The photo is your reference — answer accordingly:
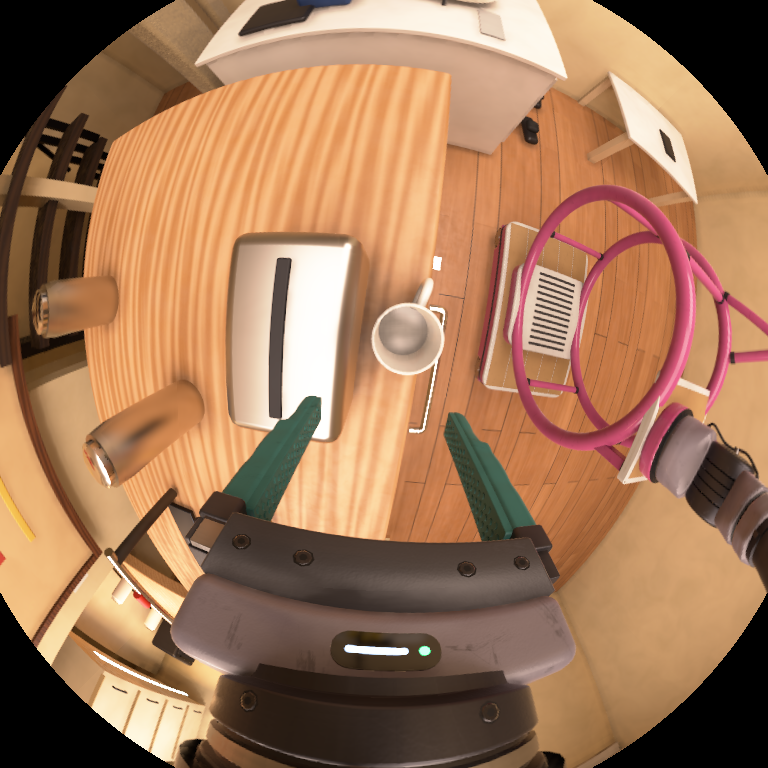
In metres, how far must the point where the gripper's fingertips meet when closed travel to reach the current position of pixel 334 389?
0.099

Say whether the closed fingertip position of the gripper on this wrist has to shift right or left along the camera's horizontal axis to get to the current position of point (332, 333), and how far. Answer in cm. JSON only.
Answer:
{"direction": "left", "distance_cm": 4.7}

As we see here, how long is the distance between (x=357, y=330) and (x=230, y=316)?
0.464ft

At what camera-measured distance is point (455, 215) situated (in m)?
1.079

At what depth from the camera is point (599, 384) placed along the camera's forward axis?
1.341 m

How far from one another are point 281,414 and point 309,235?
0.178m

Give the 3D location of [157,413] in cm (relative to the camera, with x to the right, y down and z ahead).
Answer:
(-33.5, 4.4, 28.7)

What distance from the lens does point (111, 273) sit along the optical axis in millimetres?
311

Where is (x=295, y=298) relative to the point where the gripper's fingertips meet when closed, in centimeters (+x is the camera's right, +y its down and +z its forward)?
(-8.1, -9.9, 5.6)

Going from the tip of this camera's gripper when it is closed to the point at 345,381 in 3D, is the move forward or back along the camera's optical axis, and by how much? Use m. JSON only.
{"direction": "forward", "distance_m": 0.094}

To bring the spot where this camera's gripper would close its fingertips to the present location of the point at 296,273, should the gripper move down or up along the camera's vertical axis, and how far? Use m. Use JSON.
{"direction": "up", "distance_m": 0.121}

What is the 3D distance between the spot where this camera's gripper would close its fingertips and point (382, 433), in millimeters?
250

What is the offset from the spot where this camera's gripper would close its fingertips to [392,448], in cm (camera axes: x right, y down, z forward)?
(1.4, 8.4, 25.1)

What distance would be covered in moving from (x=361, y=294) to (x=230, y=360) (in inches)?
6.18

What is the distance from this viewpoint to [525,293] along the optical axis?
93.5 centimetres

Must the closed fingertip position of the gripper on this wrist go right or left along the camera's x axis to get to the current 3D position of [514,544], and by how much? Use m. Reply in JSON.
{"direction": "right", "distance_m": 0.034}

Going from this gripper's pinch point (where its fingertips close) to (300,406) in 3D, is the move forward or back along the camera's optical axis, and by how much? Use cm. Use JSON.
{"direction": "back", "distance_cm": 2.2}

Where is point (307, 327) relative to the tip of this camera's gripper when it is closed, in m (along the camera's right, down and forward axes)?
(-0.070, -0.073, 0.064)

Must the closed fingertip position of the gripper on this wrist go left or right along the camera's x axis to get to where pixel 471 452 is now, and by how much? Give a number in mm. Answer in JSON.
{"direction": "right", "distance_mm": 42}

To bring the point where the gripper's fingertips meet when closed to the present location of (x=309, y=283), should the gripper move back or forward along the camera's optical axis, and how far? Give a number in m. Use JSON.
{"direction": "forward", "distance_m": 0.052}
